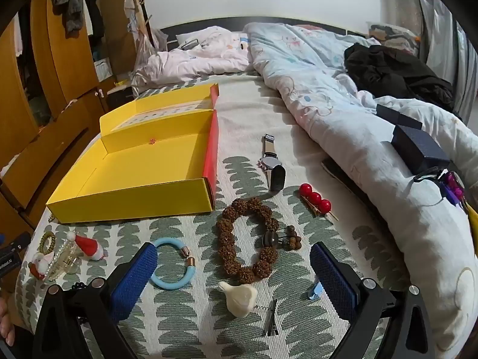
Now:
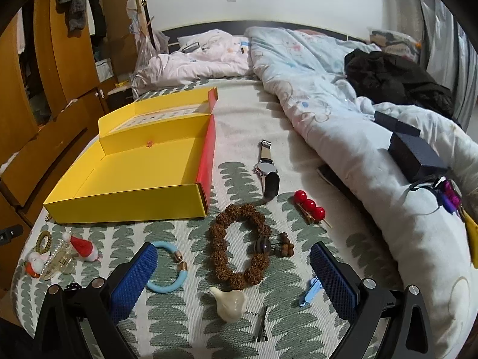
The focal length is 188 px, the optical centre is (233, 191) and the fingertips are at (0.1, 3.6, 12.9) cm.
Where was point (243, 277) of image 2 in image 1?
[252, 271]
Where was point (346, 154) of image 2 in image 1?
[350, 147]
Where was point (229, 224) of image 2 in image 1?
[236, 218]
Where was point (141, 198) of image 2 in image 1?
[146, 195]
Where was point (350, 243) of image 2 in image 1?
[356, 236]
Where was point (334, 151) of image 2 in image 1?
[337, 145]
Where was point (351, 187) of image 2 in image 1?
[356, 180]
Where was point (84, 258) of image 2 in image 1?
[89, 257]
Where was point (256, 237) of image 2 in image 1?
[264, 231]
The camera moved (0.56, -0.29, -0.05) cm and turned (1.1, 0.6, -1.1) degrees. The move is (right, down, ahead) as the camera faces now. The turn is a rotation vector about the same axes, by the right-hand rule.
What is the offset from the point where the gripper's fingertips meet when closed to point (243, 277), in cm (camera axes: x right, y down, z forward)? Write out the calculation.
In image 1: (252, 271)
Lens distortion: small
With the camera's turn undone = (252, 271) rotated by (-1.1, -0.6, 1.1) degrees = (249, 276)
Shift in x = 249 - 243 = 6 px, too small to triangulate
Estimated depth ≈ 17.4 cm
Right of the camera ≈ 1.0 cm
Down from the camera ≈ 8.6 cm
From the fingertips = (right, down, depth) - fingertips = (1.0, 8.6, 17.4) - (0.1, 3.6, 12.9) = (0.9, 5.0, 4.5) cm
Between the fingers? no
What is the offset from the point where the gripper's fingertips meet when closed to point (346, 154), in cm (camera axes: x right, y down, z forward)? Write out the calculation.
In image 1: (350, 147)
Lens distortion: too large to triangulate
Estimated depth ≈ 23.6 cm
Right of the camera ≈ 16.5 cm
Down from the camera ≈ -5.5 cm
From the fingertips = (right, down, depth) - fingertips = (16.5, -5.5, 23.6) - (0.1, 3.6, 12.9) = (16.4, -9.1, 10.7) cm
Between the fingers? no
